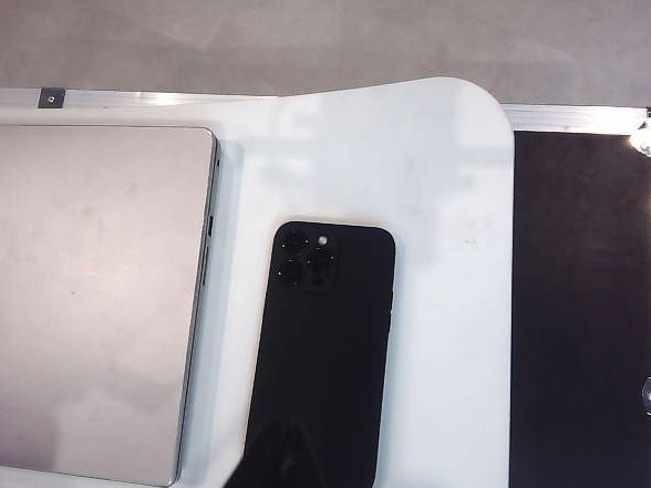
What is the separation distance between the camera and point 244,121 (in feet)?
1.18

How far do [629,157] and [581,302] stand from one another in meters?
0.15

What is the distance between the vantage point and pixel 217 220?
34.8 centimetres

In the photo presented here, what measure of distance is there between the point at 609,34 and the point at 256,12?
0.76 meters

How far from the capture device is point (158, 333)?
1.045 ft

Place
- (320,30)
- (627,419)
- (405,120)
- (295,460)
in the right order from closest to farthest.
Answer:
(295,460)
(405,120)
(627,419)
(320,30)

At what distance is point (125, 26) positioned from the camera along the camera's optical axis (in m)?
1.22

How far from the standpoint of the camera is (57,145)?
1.166 ft

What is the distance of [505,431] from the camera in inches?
11.57

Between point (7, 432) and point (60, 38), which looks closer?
point (7, 432)

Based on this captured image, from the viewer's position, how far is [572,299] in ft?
1.50

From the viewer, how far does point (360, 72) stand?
1.09 metres

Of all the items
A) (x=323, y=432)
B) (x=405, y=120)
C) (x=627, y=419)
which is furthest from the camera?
(x=627, y=419)

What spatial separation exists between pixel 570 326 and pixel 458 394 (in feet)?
0.68

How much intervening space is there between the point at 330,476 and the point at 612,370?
28.8 centimetres

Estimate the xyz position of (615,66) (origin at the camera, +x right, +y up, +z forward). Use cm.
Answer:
(57.9, 35.5, 100.4)

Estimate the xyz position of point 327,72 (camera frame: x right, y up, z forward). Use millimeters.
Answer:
(4, 376, 1105)

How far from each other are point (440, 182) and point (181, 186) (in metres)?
0.17

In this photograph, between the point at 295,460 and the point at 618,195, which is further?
the point at 618,195

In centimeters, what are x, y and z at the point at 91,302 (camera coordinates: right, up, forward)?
(-15.1, -3.8, 33.0)

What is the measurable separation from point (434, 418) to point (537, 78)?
925 mm

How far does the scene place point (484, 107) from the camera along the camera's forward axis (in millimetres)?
332

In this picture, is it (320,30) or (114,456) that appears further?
(320,30)
